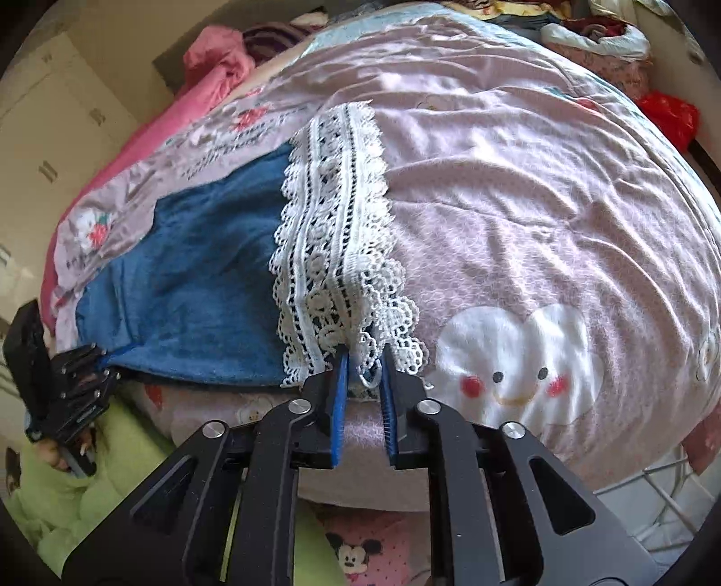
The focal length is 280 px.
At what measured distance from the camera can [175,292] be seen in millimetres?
208

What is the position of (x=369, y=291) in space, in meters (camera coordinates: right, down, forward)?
(0.004, 0.001, 0.114)

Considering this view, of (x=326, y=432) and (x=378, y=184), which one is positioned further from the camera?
(x=378, y=184)

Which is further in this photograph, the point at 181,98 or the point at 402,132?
the point at 181,98

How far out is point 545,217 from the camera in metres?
0.13

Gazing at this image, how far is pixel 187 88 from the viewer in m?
0.93

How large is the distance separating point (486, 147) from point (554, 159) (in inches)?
1.92

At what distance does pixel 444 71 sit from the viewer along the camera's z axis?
8.63 inches

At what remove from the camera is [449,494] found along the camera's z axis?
43 millimetres

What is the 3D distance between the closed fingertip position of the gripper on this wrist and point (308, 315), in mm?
35

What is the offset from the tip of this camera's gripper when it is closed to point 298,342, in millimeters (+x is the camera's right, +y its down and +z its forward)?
(-31, -10, 3)

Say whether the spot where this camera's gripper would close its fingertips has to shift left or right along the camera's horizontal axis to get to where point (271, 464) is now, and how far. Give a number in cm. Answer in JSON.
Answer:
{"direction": "left", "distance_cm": 2.2}

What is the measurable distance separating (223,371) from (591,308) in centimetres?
20.9

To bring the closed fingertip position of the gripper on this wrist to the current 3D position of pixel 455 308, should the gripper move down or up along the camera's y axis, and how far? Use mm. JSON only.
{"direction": "up", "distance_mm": 27}

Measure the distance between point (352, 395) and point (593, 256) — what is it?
0.14 metres

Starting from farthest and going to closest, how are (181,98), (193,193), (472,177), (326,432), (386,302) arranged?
(181,98) > (193,193) > (472,177) > (386,302) > (326,432)

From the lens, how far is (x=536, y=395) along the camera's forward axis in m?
0.10

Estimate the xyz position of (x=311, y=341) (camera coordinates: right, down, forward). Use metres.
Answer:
(-0.023, 0.025, 0.128)

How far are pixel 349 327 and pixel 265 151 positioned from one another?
0.27m

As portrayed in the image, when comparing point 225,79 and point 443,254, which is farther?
point 225,79

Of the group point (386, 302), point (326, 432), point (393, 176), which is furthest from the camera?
point (393, 176)

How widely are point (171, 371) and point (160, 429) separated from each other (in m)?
0.12

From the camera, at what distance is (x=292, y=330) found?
13.5 cm

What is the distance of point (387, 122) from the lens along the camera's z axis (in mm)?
198

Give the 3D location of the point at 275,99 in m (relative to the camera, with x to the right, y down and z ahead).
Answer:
(-0.149, -0.330, 0.390)

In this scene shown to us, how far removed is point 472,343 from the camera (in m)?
0.12

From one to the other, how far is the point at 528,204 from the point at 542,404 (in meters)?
0.11
